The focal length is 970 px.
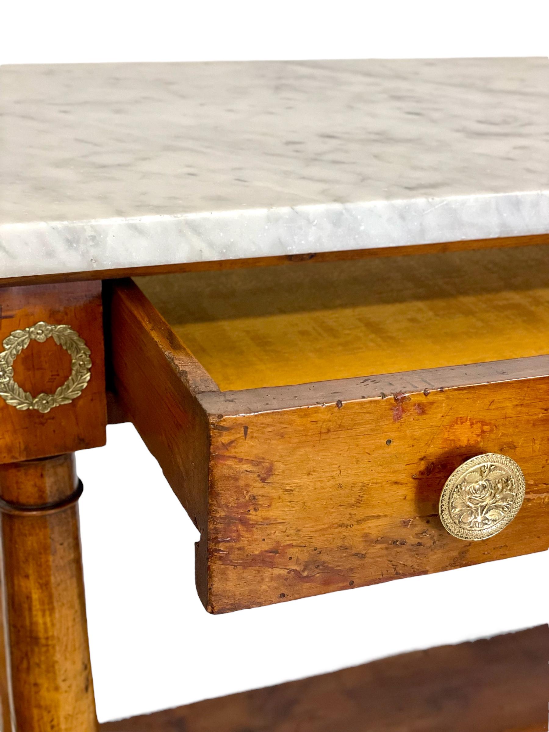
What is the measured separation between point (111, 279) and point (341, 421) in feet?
0.85

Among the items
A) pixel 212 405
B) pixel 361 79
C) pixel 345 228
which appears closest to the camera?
pixel 212 405

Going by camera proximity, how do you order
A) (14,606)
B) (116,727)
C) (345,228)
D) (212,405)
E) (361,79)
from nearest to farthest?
1. (212,405)
2. (345,228)
3. (14,606)
4. (361,79)
5. (116,727)

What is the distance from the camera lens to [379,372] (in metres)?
0.76

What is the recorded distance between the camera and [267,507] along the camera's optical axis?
1.88ft

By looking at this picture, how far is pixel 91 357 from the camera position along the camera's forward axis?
726 millimetres

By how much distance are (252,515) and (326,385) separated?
9 centimetres

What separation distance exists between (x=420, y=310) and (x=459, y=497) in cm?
31

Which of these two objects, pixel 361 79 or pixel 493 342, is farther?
pixel 361 79

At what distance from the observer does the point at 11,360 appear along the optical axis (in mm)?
693

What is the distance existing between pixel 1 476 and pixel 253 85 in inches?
19.3

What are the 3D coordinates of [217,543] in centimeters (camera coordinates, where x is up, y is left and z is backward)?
(-10, 3, -57)

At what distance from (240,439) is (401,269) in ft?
1.68

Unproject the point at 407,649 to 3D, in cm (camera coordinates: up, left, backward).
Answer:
(-42, -20, -143)

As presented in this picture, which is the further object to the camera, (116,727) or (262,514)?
(116,727)

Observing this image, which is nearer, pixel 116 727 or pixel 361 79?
pixel 361 79

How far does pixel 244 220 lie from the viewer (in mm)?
627

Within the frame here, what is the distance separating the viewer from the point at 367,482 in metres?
0.59

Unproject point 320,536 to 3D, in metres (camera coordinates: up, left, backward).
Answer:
(-0.11, -0.03, -0.60)

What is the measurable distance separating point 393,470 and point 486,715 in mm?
828

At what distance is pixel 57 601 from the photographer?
0.81 m

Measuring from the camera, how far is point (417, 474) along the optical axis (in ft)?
1.99

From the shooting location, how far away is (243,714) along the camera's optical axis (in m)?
1.30
